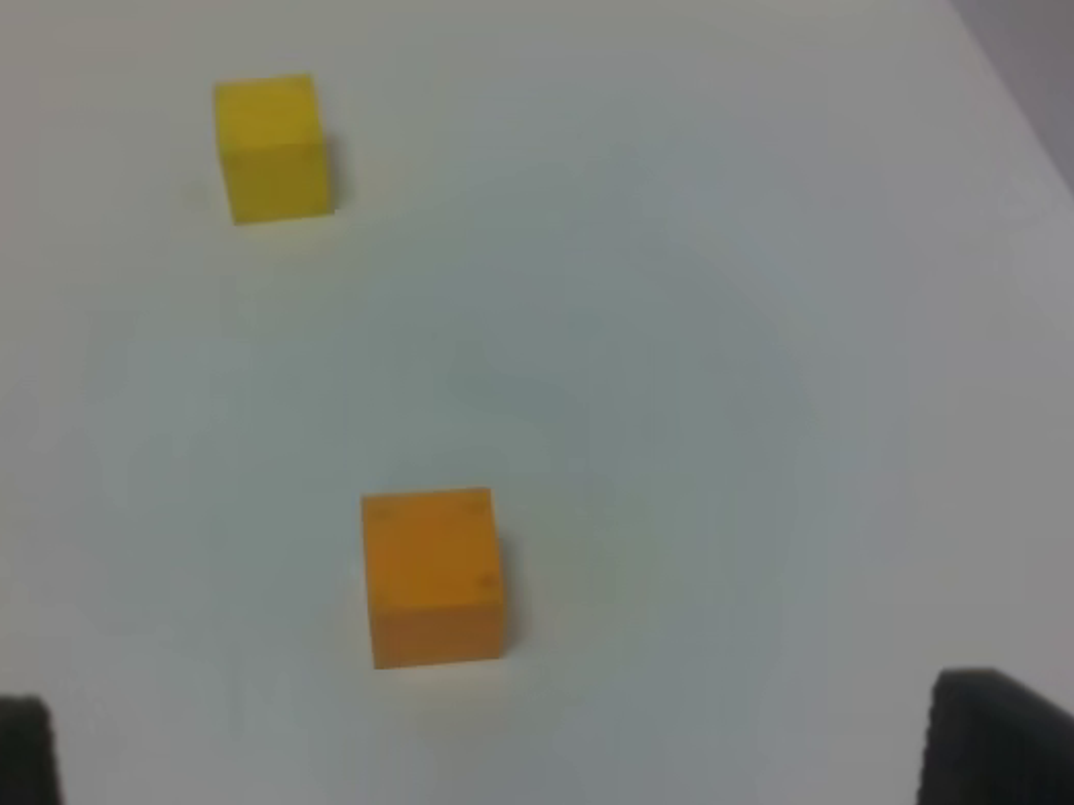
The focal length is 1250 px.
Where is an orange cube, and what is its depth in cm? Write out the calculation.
Pixel: (430, 578)
Edges: (429, 493), (441, 663)
Apparent size = sqrt((441 - 429)^2 + (663 - 493)^2) = 170 px
Actual size ≈ 5.2 cm
Depth = focal length * actual size / apparent size = 1250 * 5.2 / 170 = 38.2 cm
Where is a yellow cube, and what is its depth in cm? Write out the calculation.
Pixel: (272, 146)
Edges: (263, 79), (281, 219)
Apparent size = sqrt((281 - 263)^2 + (219 - 79)^2) = 141 px
Actual size ≈ 5.3 cm
Depth = focal length * actual size / apparent size = 1250 * 5.3 / 141 = 47.0 cm
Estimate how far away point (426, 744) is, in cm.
36.5
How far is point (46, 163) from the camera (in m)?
0.515
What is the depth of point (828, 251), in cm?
49.6
